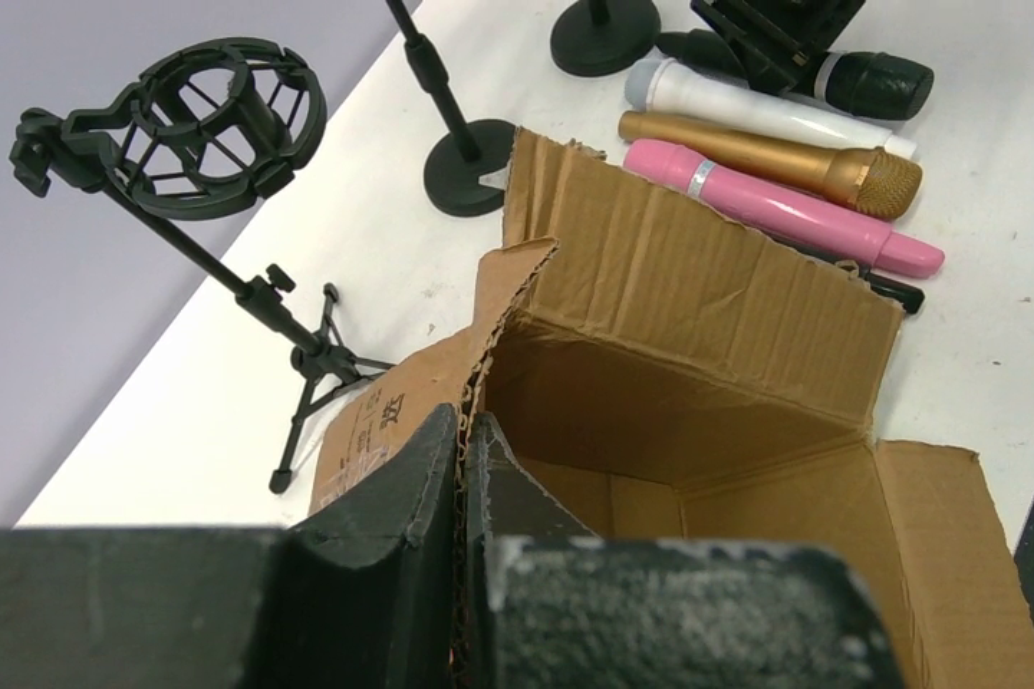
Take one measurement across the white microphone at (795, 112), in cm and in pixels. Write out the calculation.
Real span: about 21.0 cm
Endpoints: (628, 79), (891, 132)
Span in pixels = sqrt((891 - 628)^2 + (132 - 79)^2) = 268 px
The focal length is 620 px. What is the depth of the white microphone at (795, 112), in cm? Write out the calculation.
Distance from the camera = focal length * real span / span in pixels = 620 * 21.0 / 268 = 48.6 cm
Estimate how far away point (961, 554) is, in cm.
26.8
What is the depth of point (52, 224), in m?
0.53
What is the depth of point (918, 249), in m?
0.41
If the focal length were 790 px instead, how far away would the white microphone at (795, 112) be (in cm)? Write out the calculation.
Distance from the camera = focal length * real span / span in pixels = 790 * 21.0 / 268 = 61.9 cm
